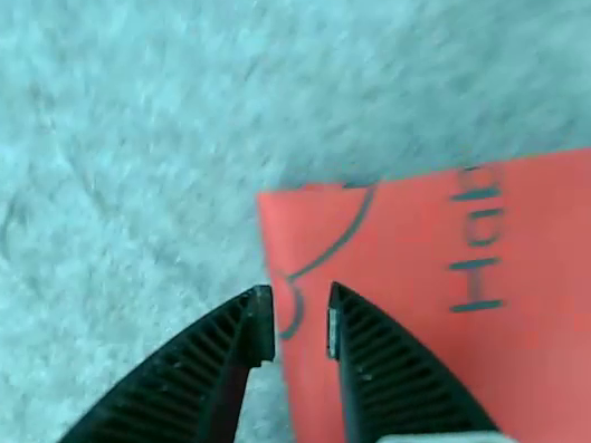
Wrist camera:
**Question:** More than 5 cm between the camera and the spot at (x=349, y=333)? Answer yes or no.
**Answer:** yes

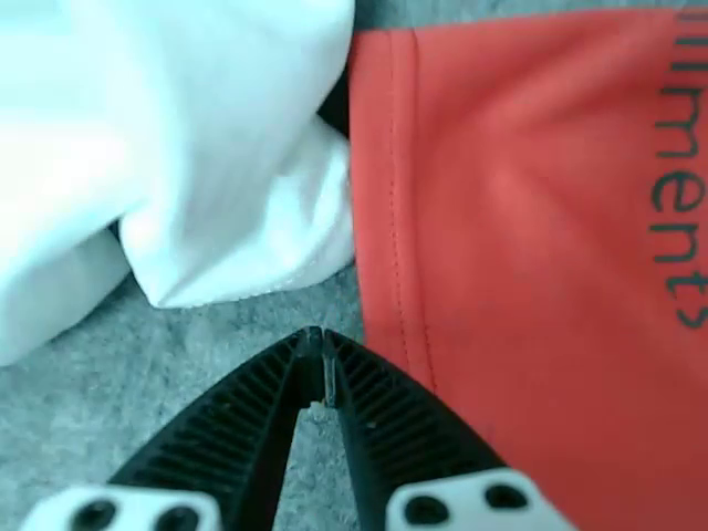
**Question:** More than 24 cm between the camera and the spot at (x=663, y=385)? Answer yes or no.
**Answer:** no

